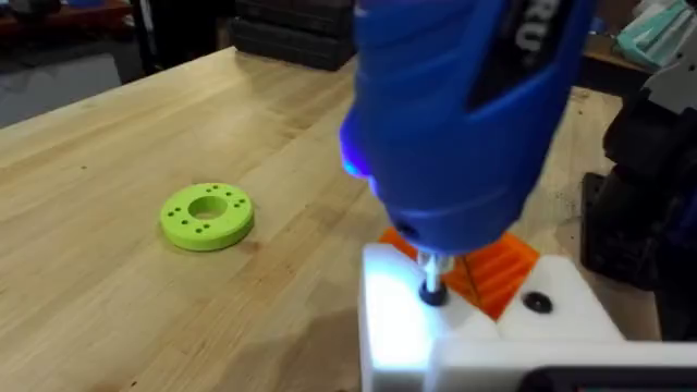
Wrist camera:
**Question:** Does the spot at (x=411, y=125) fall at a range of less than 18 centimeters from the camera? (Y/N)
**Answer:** Y

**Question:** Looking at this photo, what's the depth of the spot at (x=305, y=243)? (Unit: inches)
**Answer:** 15.9 inches

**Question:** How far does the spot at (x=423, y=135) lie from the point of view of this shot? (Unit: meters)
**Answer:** 0.099 meters

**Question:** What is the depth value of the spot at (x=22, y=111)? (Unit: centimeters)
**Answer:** 130.3 centimeters

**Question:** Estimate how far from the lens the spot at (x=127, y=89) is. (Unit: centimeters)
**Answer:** 63.9 centimeters

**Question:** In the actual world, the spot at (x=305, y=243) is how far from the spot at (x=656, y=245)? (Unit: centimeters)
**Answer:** 36.5 centimeters

